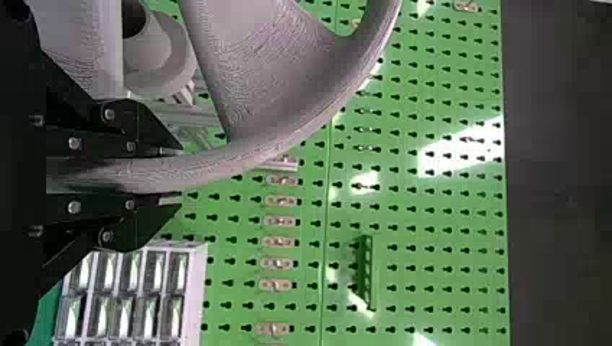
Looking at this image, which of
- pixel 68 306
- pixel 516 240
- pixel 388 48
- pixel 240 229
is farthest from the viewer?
pixel 516 240

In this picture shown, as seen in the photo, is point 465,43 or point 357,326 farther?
point 465,43

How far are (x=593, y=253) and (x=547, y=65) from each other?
1.979 feet

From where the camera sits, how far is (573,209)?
3.113 feet

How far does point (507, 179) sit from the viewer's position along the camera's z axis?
93.6 centimetres

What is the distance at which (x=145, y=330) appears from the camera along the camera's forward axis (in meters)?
0.541

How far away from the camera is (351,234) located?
2.556 ft

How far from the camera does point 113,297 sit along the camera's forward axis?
55.2 centimetres

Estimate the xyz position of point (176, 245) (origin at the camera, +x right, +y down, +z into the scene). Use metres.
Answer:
(-0.265, 0.142, 0.628)

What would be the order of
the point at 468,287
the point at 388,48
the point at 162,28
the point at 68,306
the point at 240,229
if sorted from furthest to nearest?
the point at 388,48, the point at 468,287, the point at 240,229, the point at 68,306, the point at 162,28

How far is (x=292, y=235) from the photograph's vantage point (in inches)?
29.79

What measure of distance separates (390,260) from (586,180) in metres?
0.718

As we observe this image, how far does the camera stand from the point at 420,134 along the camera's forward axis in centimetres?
83.7

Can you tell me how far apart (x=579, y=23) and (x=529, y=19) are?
0.606ft

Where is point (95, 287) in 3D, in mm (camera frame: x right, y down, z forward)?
(-381, 201, 555)

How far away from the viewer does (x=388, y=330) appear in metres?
0.761

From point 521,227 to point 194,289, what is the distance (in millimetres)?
920

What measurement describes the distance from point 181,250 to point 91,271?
0.524ft

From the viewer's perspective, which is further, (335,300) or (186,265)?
(335,300)

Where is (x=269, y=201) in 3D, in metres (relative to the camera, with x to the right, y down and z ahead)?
(-0.094, 0.062, 0.762)

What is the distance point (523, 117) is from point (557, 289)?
52.7 cm

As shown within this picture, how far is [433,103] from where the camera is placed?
0.858 m

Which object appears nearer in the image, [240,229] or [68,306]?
[68,306]
